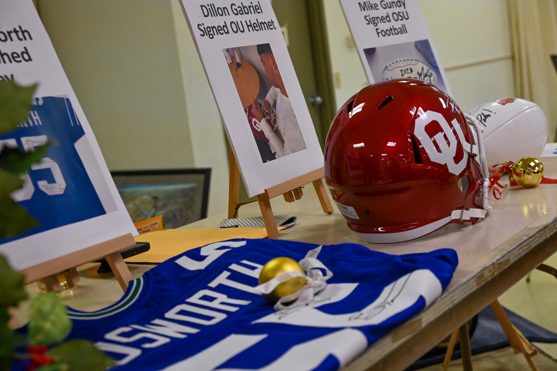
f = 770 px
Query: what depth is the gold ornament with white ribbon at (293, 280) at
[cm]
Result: Seen from the camera, the gold ornament with white ribbon at (293, 280) lies at a depth of 107.2 cm.
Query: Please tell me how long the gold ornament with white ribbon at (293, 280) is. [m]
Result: The longest visible dimension of the gold ornament with white ribbon at (293, 280) is 0.107 m.
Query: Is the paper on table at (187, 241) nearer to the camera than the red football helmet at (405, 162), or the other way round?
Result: In the depth comparison of the red football helmet at (405, 162) and the paper on table at (187, 241), the closer one is the red football helmet.
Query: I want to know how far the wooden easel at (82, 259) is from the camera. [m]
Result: From the lens, the wooden easel at (82, 259) is about 1.198 m away.
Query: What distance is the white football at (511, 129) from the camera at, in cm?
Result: The white football at (511, 129) is at a depth of 166.2 cm.
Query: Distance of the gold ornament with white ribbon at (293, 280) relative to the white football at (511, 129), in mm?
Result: From the white football at (511, 129) to the gold ornament with white ribbon at (293, 280) it is 804 mm.
